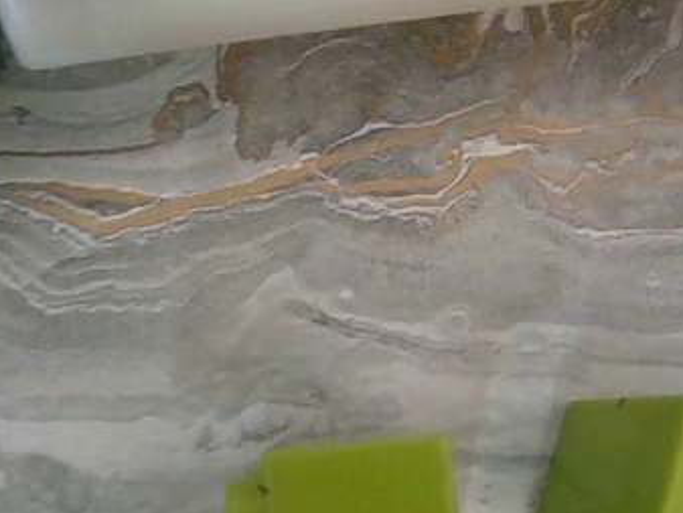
Given the spot at (x=262, y=7) and the spot at (x=477, y=501), return the one closer to the camera.
the spot at (x=262, y=7)
Given 80 mm, is the spot at (x=223, y=100) nearer the camera than that? Answer yes or no.
no
In this picture, how far from the camera is the spot at (x=25, y=86)? I need it in millimeters. Roughly is fine.
114 mm
